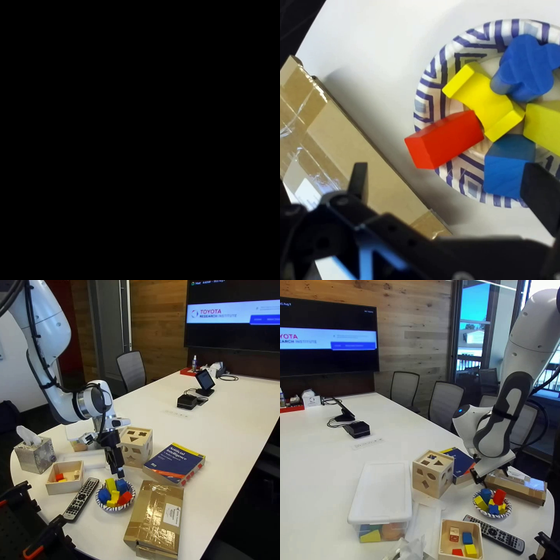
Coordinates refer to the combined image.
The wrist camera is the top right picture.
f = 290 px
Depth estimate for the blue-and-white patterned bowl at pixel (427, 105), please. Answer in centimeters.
24.8
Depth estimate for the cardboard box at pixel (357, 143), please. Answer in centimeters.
27.1
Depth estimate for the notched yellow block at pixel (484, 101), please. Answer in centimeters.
22.6
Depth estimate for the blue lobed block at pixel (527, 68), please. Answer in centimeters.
18.9
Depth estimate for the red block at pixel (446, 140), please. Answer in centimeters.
23.0
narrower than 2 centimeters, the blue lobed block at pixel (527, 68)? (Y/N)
N.
